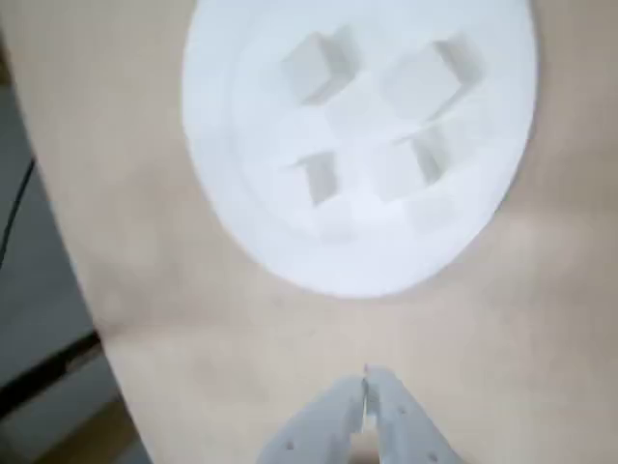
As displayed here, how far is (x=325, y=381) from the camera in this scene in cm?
26.2
